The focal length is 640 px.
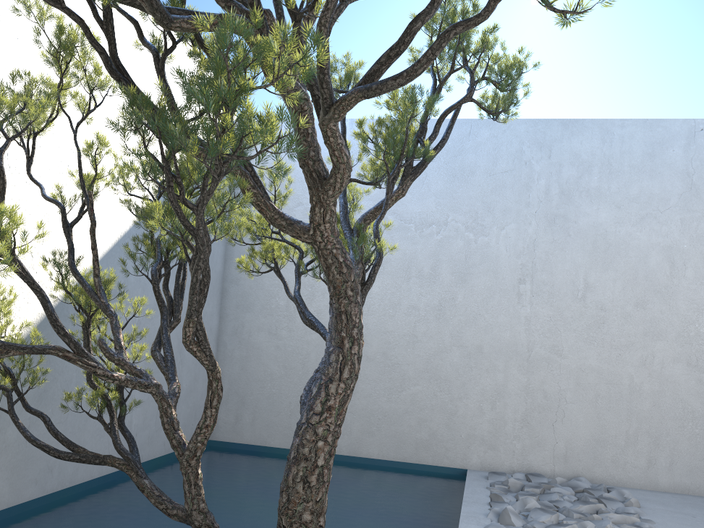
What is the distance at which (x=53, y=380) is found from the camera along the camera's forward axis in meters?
3.35

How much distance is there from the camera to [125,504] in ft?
11.2

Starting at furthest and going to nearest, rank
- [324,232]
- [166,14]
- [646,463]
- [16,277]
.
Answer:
[646,463]
[16,277]
[324,232]
[166,14]

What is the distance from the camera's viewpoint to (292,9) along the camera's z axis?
68.0 inches

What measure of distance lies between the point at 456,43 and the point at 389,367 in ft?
9.78

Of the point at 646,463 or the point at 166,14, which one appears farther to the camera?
the point at 646,463

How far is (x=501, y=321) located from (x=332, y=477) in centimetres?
174

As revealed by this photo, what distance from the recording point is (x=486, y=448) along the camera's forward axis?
15.9 feet

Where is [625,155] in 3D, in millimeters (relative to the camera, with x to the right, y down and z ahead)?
(2066, -814, 4908)

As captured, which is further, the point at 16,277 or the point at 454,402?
the point at 454,402

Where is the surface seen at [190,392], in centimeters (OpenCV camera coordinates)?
(-126, 100, 493)

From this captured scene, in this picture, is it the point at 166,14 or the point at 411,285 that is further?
the point at 411,285

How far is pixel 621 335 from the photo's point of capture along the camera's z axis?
4744 millimetres

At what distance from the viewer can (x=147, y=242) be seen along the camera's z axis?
9.27 ft

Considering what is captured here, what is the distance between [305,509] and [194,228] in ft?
3.19

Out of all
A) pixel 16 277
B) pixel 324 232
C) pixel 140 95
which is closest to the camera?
pixel 140 95

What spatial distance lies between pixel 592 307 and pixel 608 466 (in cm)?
118

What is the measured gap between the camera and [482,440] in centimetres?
485

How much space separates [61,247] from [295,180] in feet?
7.79

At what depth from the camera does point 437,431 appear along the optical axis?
493cm

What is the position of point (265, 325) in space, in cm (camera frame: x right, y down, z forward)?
(-73, 51, 532)

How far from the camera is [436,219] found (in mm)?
5139

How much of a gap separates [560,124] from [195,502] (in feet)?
13.3
